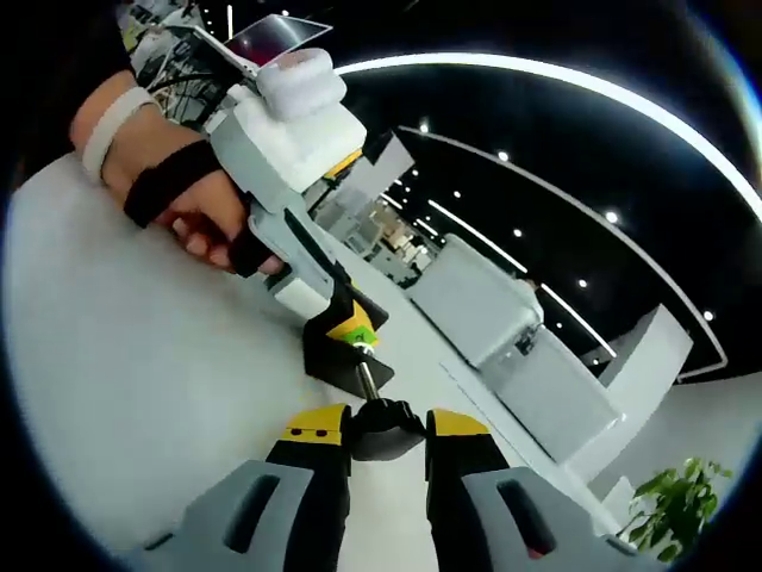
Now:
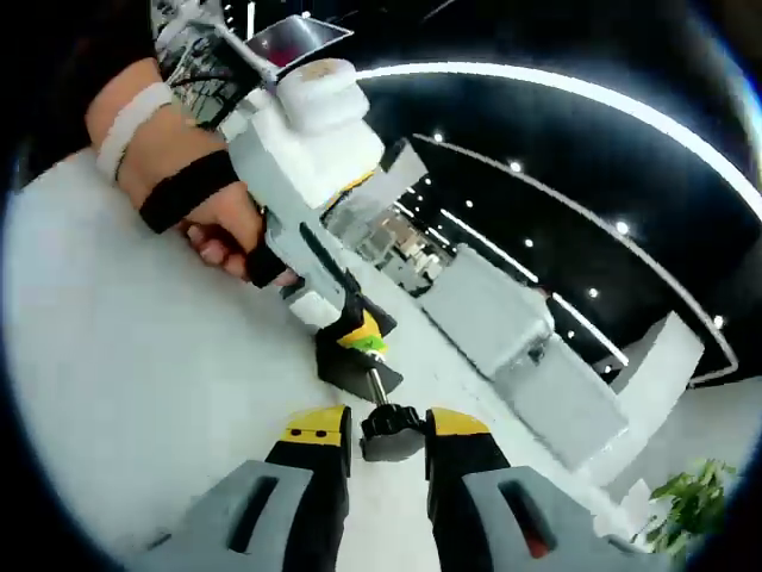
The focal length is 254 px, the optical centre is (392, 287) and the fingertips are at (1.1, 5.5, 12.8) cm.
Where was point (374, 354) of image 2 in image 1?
[363, 346]
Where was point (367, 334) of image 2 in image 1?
[357, 325]
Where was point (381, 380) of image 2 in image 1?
[371, 374]
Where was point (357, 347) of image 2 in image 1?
[347, 339]
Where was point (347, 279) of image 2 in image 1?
[335, 269]
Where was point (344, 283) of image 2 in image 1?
[332, 272]
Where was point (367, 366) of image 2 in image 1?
[356, 359]
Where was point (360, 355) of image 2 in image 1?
[348, 348]
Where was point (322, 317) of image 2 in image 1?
[309, 307]
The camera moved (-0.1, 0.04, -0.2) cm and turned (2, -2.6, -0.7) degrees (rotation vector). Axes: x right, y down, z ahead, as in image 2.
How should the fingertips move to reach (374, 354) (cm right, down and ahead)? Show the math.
In image 1: (363, 346)
Lens distortion: small
With the camera's turn undone = (363, 346) rotated by (-2, 2.6, 0.7) degrees = (374, 355)
Shift in y = 355 − 354 = 1 px, too small to triangulate
Estimated depth ≈ 17.1 cm
Right of the camera = (x − centre x) × depth / focal length = (374 − 392) × 17.1 / 254 = -1.2 cm
Down from the camera = (y − centre y) × depth / focal length = (354 − 287) × 17.1 / 254 = 4.5 cm
From the fingertips = (right, down, depth) − fingertips = (-1.2, 4.5, 17.1) − (1.1, 5.5, 12.8) = (-2.3, -1.0, 4.3) cm
Between the fingers? no
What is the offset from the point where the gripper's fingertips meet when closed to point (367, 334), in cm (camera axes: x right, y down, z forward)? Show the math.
In image 1: (357, 325)
Lens distortion: small
With the camera's turn undone = (357, 325) rotated by (-2, 2.6, 0.7) degrees = (368, 334)
Shift in x = 368 − 367 = 1 px, too small to triangulate
Estimated depth ≈ 17.6 cm
Right of the camera = (x − centre x) × depth / focal length = (367 − 392) × 17.6 / 254 = -1.7 cm
Down from the camera = (y − centre y) × depth / focal length = (334 − 287) × 17.6 / 254 = 3.3 cm
From the fingertips = (right, down, depth) − fingertips = (-1.7, 3.3, 17.6) − (1.1, 5.5, 12.8) = (-2.8, -2.2, 4.8) cm
Between the fingers? no
